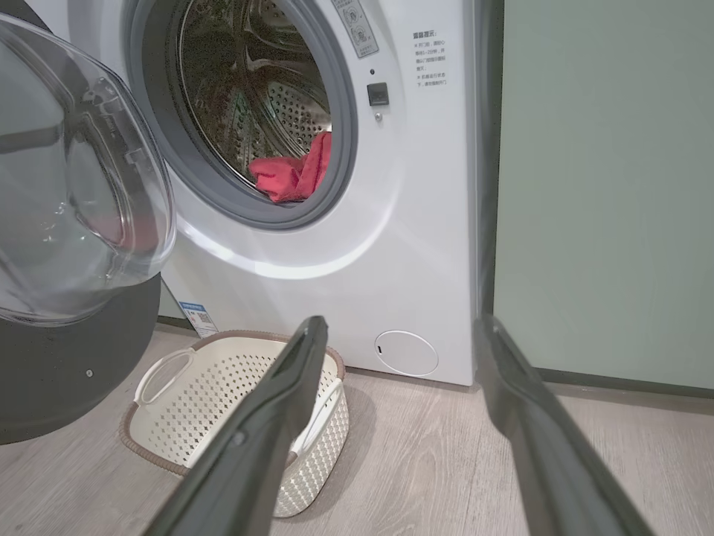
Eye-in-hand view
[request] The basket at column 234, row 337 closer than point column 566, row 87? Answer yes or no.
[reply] no
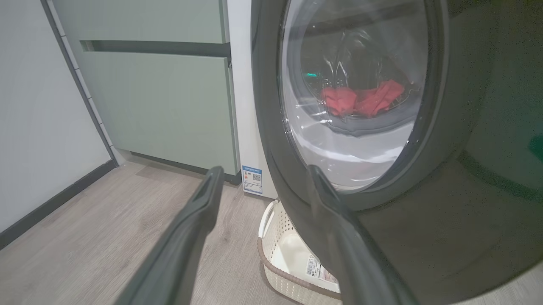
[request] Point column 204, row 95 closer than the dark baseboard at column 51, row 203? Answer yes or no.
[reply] yes
